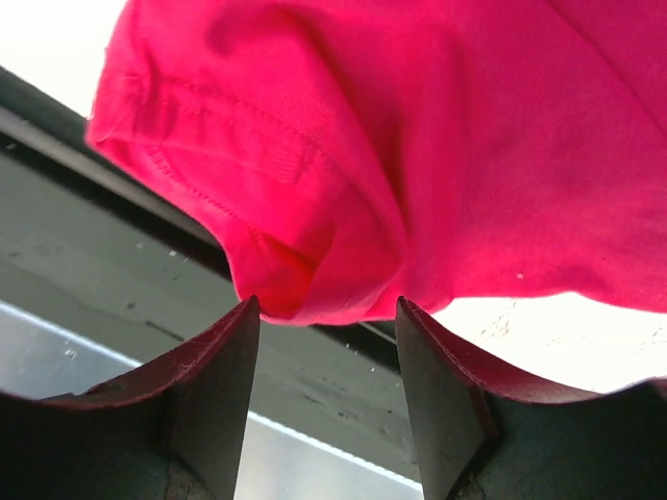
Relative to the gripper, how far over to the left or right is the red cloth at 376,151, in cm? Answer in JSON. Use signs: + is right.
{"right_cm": 1.6}
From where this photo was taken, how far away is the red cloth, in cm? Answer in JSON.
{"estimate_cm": 12.8}
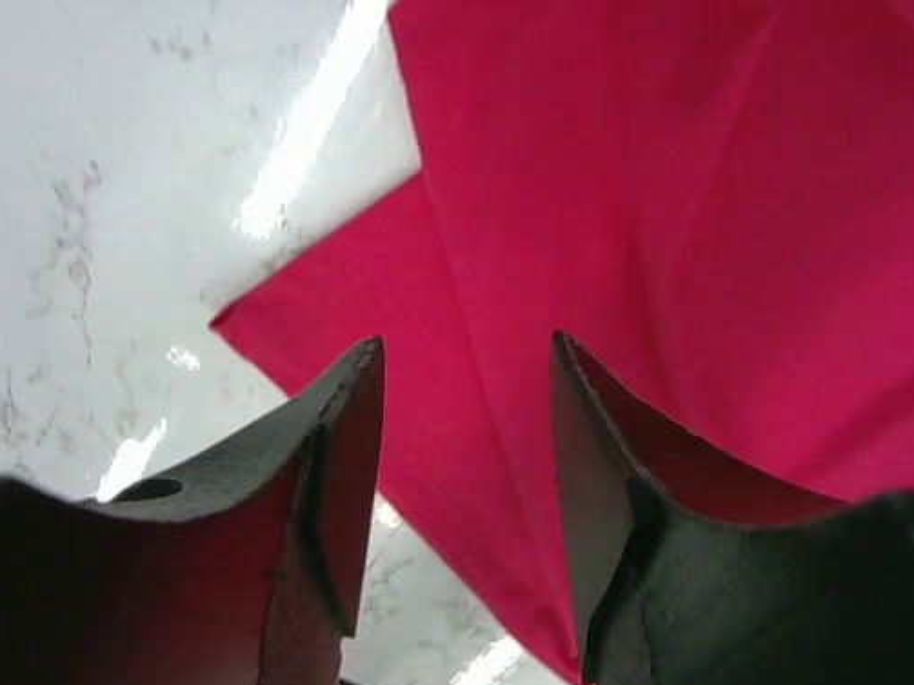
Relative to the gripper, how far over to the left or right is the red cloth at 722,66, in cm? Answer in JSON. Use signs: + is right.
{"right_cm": 8.2}
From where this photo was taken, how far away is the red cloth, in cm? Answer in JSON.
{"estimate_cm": 22.6}
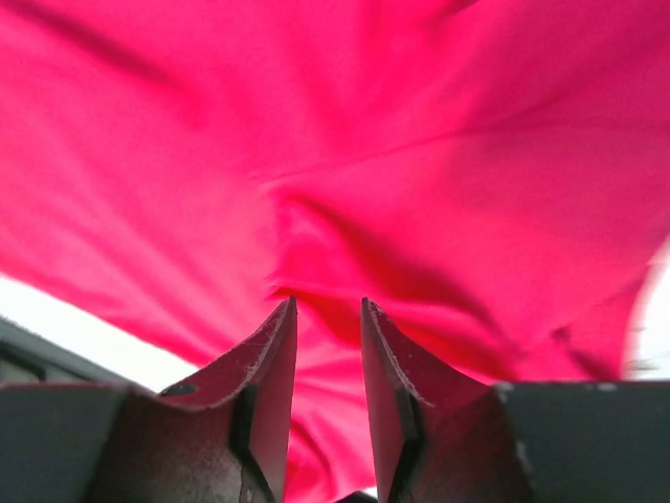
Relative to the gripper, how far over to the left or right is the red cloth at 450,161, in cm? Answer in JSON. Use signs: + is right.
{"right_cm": 5.5}
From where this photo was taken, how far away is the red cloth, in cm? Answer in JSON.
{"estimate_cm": 18.3}
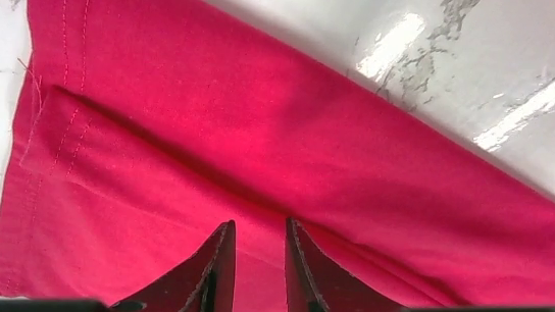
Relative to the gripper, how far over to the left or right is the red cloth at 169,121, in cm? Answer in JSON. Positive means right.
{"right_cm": -3.9}
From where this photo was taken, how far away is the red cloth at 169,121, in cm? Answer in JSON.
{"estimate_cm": 17.5}
